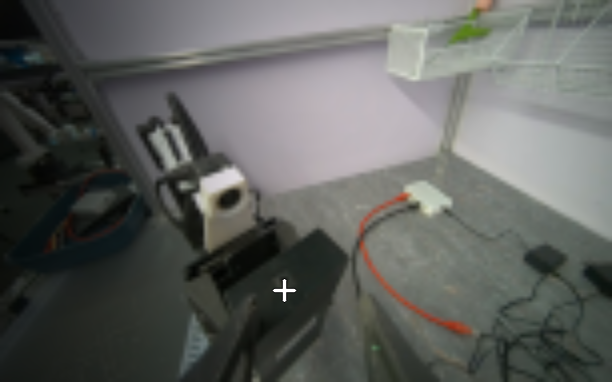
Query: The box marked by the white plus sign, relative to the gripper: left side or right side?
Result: left
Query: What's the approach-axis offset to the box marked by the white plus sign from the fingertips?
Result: roughly 1.5 cm
